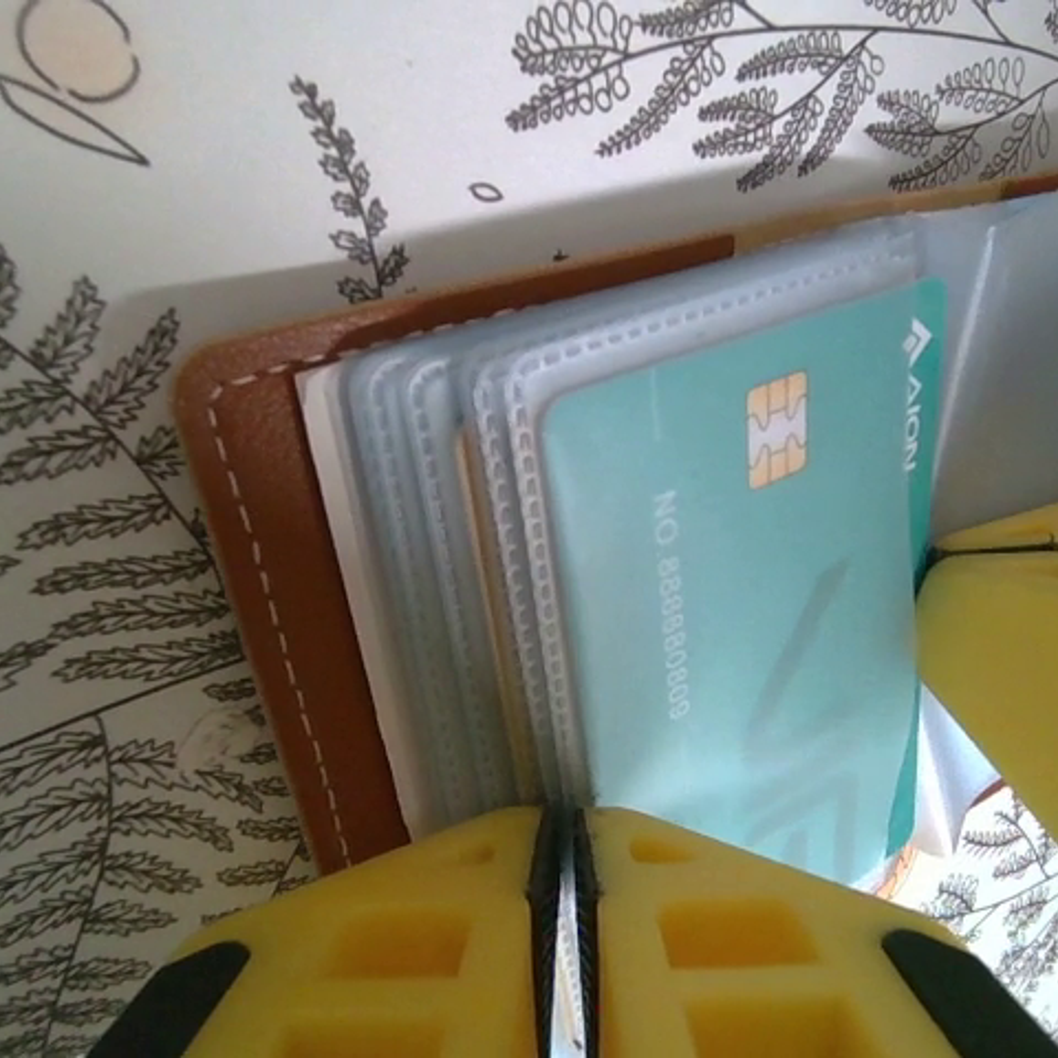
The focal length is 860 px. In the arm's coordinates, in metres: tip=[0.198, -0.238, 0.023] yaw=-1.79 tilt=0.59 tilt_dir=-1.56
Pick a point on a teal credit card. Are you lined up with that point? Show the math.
Teal credit card: at (719, 596)
Going straight down, the gripper lands at: (511, 790)
Error right in the picture ≈ 0.015 m
Error up in the picture ≈ 0.027 m
Picture right, in the arm's axes = (cos(yaw), sin(yaw)) = (cos(-1.79), sin(-1.79)) = (-0.217, -0.976)
Picture up, in the arm's axes = (-sin(yaw), cos(yaw)) = (0.976, -0.217)
Move = error right · picture right + error up · picture up = 0.015 · (-0.217, -0.976) + 0.027 · (0.976, -0.217) = (0.023, -0.020) m
Target = tip + move = (0.198, -0.238) + (0.023, -0.020) = (0.221, -0.258) m
Distance to move = √(0.023² + (-0.020)²) = 0.030 m
Lined up (within 0.02 m)? 0.030 ≥ 0.02, so no
